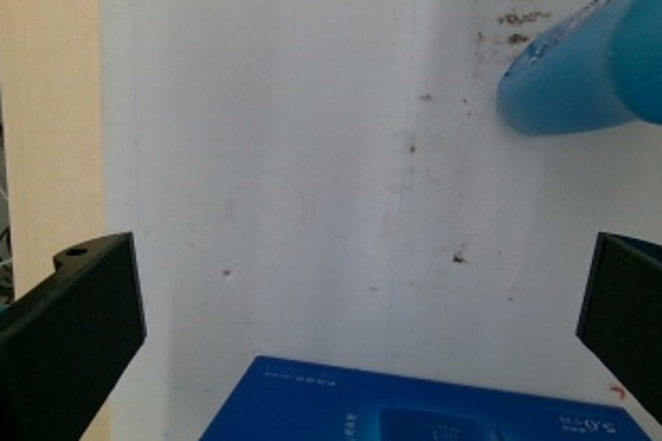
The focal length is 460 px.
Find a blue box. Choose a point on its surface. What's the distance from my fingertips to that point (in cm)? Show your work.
Where the fingertips would meet: at (358, 269), depth: about 11.4 cm
Blue box: at (320, 429), depth: about 24.6 cm
Ahead = object depth - fingertip depth = 24.6 - 11.4 = 13.2 cm
Right of the fingertips: about -0.9 cm
Down from the fingertips: about 9.4 cm
Total distance = sqrt(ahead^2 + right^2 + down^2) = sqrt(13.2^2 + (-0.9)^2 + 9.4^2) = 16.2 cm
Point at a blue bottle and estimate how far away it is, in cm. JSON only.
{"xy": [656, 58], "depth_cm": 12.1}
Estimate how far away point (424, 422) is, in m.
0.26
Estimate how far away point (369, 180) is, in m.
0.29
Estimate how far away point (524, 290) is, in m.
0.29
